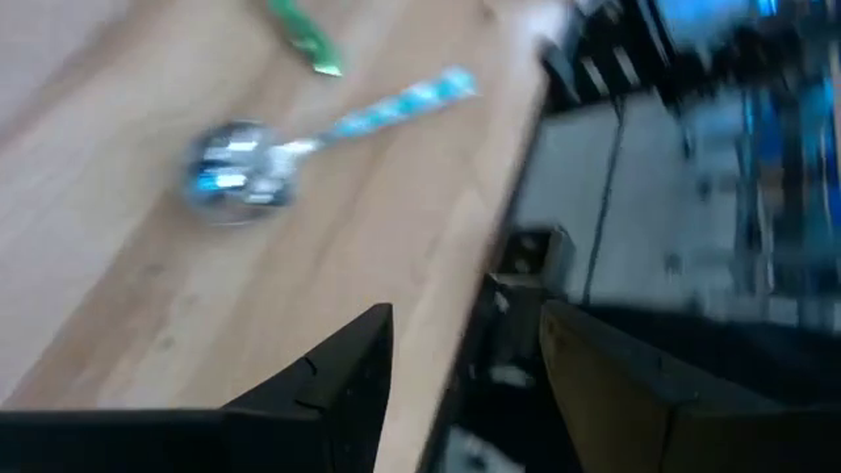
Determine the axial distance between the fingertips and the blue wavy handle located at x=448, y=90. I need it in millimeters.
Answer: 200
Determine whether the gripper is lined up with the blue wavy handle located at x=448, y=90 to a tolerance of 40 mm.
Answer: No.
